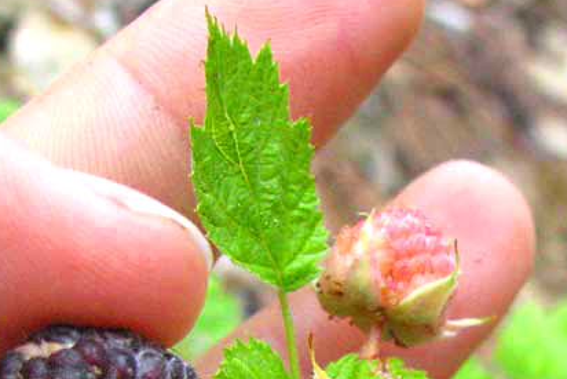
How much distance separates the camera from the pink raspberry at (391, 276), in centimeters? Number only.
11.1
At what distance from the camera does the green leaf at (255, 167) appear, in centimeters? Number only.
10.8
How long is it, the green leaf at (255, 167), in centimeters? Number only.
2.1
